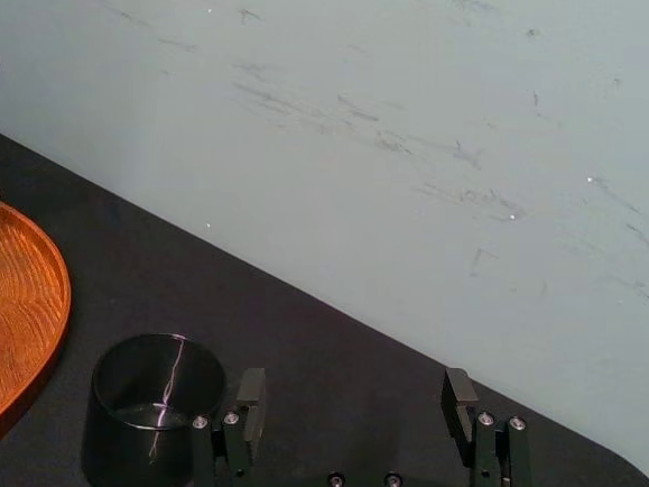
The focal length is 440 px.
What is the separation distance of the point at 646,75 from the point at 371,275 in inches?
10.07

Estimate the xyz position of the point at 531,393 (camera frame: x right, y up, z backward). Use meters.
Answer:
(0.190, -0.137, -0.394)

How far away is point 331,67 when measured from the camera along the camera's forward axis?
0.364m

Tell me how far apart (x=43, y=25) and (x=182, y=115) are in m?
0.172

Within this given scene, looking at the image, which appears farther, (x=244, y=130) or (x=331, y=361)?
(x=244, y=130)

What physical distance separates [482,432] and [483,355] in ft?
0.890

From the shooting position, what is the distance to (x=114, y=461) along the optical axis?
0.701 feet

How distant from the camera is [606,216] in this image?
0.327m

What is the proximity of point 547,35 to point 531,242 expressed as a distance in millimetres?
154

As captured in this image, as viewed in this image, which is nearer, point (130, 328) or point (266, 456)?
point (266, 456)

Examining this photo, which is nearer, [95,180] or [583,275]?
[583,275]

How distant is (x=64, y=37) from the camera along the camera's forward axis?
44.2cm

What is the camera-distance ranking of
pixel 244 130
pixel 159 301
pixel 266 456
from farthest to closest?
1. pixel 244 130
2. pixel 159 301
3. pixel 266 456

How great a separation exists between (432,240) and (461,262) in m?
0.031

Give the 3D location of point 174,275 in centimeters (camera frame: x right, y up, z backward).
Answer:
(-13.2, -2.8, -39.4)

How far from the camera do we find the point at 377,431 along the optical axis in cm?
31.2

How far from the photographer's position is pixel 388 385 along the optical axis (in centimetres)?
35.7

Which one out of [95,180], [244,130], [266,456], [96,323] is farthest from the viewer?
[95,180]

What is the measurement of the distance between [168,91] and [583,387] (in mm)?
464

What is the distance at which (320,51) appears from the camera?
14.27 inches

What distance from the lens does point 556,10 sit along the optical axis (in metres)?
0.296

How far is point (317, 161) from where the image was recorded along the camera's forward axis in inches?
15.50

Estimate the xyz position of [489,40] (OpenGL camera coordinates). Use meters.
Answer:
(0.120, 0.147, -0.317)
